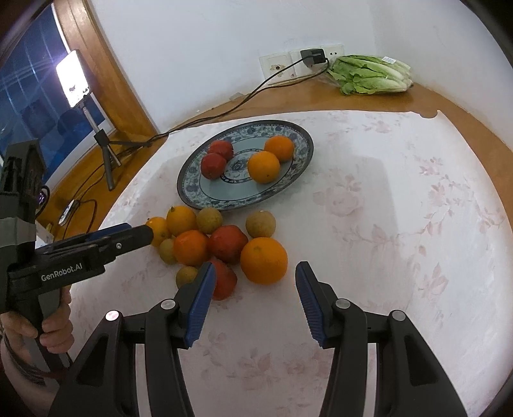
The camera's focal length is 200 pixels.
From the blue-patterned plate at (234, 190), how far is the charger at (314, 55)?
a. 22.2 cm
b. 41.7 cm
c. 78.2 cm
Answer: b
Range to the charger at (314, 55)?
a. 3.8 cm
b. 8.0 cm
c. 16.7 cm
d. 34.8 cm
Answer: d
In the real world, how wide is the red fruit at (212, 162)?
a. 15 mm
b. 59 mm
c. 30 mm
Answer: c
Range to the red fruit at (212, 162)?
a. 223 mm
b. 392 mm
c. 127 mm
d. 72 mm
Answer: a
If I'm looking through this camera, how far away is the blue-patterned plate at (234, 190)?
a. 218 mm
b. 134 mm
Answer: a
